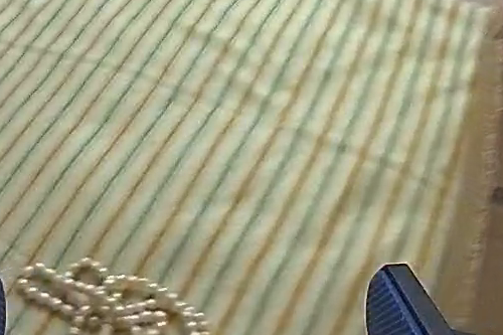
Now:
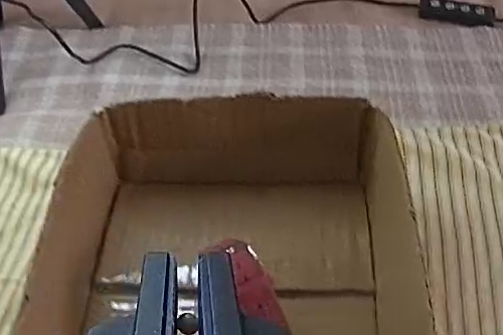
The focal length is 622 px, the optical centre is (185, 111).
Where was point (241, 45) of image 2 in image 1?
out of view
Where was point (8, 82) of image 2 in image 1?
out of view
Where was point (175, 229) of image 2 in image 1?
out of view
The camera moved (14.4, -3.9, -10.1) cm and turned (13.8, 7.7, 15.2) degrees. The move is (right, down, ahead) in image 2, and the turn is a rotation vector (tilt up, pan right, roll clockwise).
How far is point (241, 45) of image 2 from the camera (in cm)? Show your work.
In image 1: out of view, so can't triangulate
Depth by eye: about 49.8 cm
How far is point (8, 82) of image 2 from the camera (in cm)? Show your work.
In image 1: out of view, so can't triangulate
Depth by eye: about 49.9 cm
